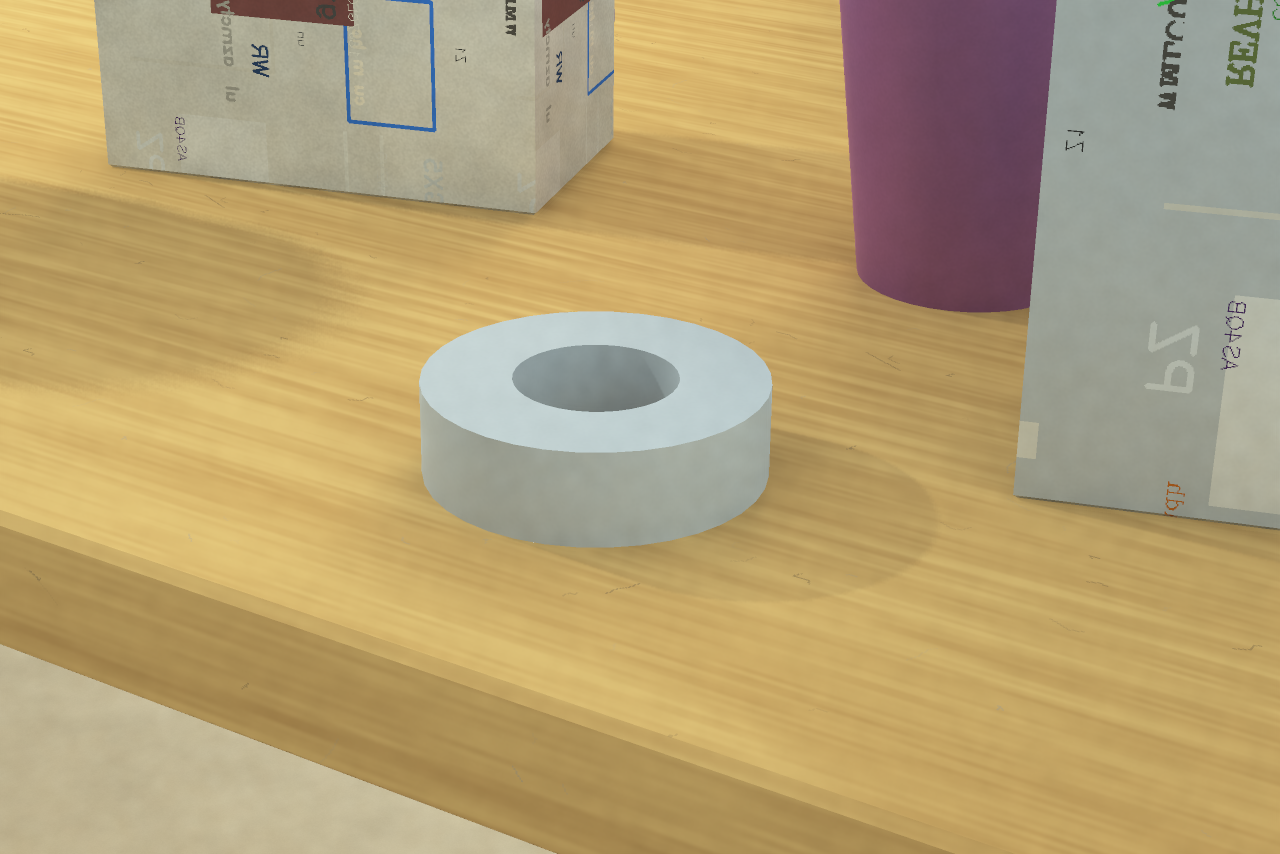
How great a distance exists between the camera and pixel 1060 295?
0.425 metres

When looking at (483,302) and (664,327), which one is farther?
(483,302)

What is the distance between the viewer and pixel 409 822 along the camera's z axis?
1397mm

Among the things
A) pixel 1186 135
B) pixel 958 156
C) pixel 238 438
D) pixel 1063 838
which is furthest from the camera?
pixel 958 156

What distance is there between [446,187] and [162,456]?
0.154 meters

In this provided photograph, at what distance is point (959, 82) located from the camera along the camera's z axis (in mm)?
502

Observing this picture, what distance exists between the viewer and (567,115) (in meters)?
0.599

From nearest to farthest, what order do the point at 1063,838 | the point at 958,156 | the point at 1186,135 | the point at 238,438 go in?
1. the point at 1063,838
2. the point at 1186,135
3. the point at 238,438
4. the point at 958,156

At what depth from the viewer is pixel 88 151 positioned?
627 mm

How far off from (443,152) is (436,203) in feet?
0.047

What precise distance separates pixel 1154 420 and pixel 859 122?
0.412 feet

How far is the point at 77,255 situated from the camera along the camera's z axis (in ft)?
1.823

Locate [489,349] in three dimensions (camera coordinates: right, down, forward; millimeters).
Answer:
(-29, -15, 458)

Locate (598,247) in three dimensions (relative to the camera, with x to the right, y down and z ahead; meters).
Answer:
(-0.010, -0.043, 0.565)

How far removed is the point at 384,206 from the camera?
59.0cm

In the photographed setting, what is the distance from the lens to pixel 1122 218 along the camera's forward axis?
0.416 m

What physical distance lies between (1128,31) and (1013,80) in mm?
98

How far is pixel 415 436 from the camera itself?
46.6 cm

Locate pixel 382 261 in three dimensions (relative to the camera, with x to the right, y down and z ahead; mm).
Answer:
(-61, -39, 555)

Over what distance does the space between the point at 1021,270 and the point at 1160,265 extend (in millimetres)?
109

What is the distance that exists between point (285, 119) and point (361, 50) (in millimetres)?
29

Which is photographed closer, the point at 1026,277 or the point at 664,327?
the point at 664,327
